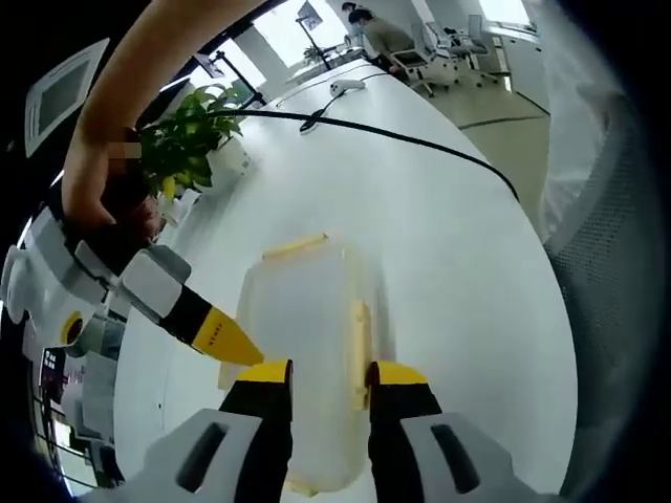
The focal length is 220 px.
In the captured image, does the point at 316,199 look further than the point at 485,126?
No

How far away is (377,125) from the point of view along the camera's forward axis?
374 millimetres

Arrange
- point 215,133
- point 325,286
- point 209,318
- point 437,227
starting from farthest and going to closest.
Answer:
point 215,133 > point 325,286 > point 437,227 > point 209,318

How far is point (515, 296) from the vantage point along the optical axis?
136mm

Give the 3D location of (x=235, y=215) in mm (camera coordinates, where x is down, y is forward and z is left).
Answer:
(-99, 455, 216)

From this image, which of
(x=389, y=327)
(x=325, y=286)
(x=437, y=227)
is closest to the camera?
(x=389, y=327)

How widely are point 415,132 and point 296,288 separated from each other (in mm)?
309

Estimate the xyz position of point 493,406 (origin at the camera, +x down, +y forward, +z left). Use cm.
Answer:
(10.9, 10.4, -12.0)

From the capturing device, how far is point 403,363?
0.161m

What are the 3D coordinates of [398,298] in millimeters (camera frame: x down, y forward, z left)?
(35, 192, -60)

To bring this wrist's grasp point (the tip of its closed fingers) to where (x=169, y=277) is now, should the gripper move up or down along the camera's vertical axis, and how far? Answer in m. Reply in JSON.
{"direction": "up", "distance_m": 0.041}

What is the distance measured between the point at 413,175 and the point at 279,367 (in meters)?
0.265

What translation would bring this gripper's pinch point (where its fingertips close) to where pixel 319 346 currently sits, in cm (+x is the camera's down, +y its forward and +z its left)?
(3.3, 7.9, 1.0)

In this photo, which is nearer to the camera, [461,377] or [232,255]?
[461,377]

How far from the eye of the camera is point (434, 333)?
0.160 meters

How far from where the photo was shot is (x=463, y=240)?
0.186 metres

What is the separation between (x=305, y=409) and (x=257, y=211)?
13.91 inches

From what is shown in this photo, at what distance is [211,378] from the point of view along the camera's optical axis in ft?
0.808

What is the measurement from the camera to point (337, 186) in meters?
0.323

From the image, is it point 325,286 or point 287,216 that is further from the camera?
point 287,216

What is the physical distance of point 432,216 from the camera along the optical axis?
0.712 ft

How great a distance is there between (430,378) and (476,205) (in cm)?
17.6

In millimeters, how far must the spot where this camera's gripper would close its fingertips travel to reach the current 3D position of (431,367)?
90

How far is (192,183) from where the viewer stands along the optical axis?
443 mm

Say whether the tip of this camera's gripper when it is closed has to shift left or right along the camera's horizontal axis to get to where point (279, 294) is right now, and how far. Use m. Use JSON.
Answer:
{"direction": "left", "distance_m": 0.062}

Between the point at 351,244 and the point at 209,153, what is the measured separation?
0.470 meters

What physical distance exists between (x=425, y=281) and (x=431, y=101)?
2558mm
